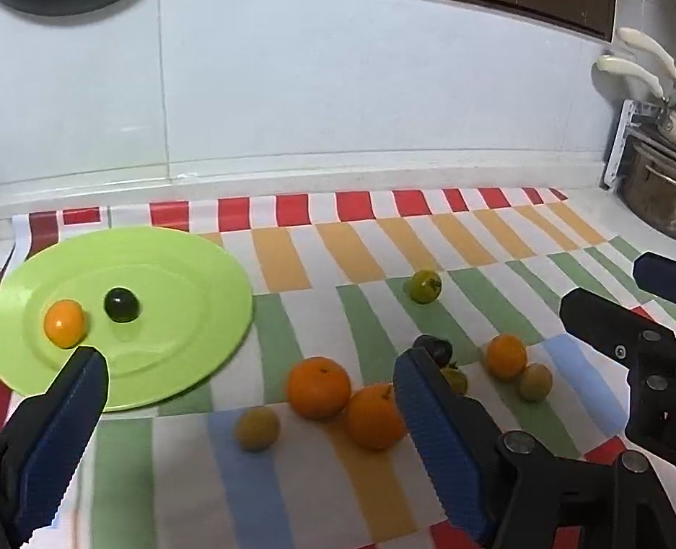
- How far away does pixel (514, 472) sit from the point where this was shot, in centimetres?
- Around 7.5 centimetres.
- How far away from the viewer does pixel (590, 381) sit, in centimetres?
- Around 32.2 centimetres.
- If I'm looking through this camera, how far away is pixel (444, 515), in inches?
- Around 8.9 inches.
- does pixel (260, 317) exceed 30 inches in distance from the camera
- No.
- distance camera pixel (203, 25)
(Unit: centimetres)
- Around 36.2 centimetres.
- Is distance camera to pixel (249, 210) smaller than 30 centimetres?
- No.
